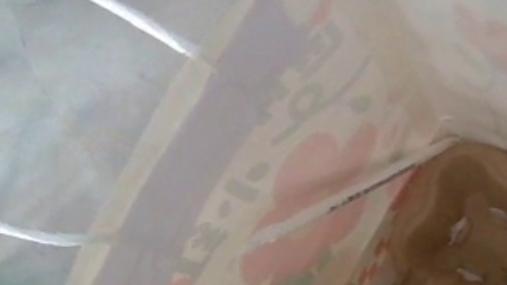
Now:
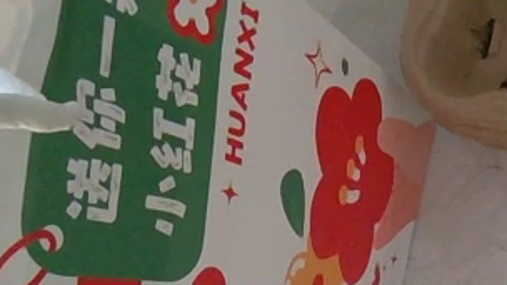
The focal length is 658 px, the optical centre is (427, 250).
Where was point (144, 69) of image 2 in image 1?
out of view
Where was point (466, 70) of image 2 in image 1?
out of view
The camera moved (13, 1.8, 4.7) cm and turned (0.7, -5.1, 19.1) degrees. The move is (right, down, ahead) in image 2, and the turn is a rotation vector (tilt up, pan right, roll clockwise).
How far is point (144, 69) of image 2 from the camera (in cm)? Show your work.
In image 1: out of view, so can't triangulate
Estimated depth ≈ 16.8 cm
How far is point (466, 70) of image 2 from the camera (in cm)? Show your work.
In image 1: out of view, so can't triangulate
Estimated depth ≈ 32.8 cm
